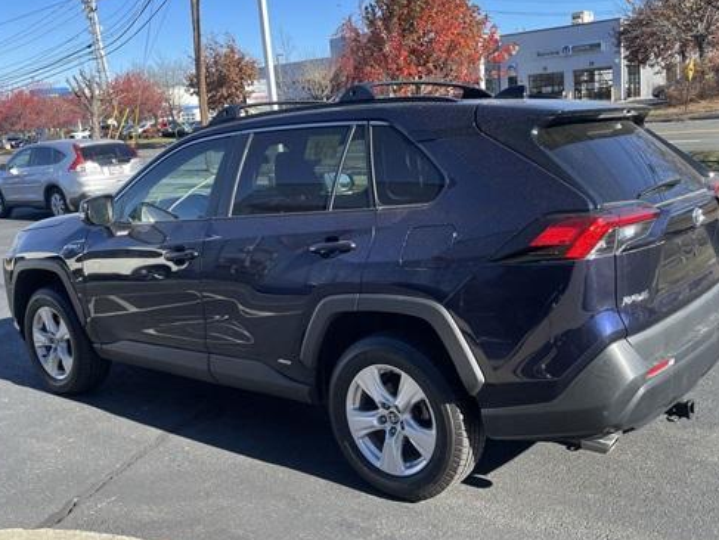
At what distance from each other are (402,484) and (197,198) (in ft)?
6.49

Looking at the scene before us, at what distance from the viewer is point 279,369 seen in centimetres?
397

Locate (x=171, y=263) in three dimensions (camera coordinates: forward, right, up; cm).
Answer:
(440, -105, 4)

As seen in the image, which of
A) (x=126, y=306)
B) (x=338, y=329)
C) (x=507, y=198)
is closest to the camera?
(x=507, y=198)

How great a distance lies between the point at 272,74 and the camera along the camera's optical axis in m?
18.5

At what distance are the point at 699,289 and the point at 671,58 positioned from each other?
49706mm

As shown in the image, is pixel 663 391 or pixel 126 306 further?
pixel 126 306

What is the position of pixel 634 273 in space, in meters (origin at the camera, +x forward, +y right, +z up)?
(3.07, 1.10, -0.01)

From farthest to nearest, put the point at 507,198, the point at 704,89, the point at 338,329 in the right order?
the point at 704,89 → the point at 338,329 → the point at 507,198

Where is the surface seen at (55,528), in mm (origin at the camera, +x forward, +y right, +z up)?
(3600, -1389, -1184)

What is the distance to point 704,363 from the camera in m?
3.47

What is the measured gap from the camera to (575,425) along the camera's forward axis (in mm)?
3109

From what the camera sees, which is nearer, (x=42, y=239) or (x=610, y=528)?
(x=610, y=528)

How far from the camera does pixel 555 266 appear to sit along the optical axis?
9.84 feet

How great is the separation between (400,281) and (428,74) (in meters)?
14.0

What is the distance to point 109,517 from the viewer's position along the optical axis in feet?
12.2

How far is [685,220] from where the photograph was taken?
11.1 ft

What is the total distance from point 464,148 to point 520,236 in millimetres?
515

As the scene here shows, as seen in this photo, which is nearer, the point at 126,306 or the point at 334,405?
the point at 334,405

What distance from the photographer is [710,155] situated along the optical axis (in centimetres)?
1911

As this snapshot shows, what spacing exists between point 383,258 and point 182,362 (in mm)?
1659

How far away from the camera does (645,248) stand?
3.11 meters

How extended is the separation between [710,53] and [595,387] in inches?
2001
